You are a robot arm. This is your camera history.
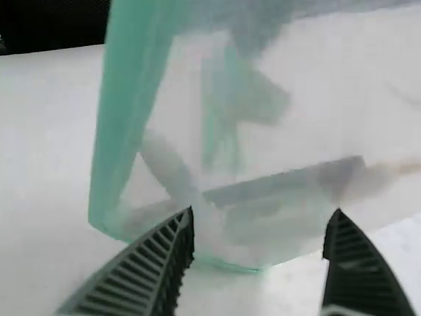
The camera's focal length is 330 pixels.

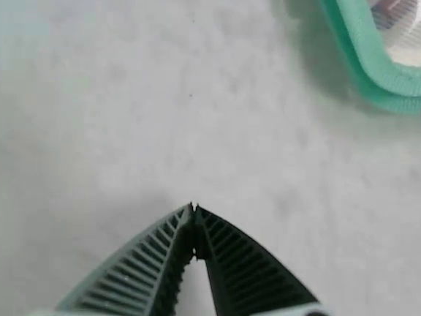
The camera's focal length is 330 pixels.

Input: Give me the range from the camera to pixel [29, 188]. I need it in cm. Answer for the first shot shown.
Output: Around 27.2 centimeters.
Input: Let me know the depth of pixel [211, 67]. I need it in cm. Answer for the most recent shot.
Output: Around 14.8 centimeters.
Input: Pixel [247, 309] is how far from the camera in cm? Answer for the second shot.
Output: Around 8.5 centimeters.
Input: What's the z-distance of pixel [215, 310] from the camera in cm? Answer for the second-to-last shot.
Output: Around 21.1 centimeters.
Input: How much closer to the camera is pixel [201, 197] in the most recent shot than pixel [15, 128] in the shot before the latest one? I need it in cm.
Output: 16.8 centimeters.
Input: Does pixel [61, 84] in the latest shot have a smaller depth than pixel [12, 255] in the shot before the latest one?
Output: Yep.
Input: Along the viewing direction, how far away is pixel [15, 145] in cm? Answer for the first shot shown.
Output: Around 29.8 centimeters.
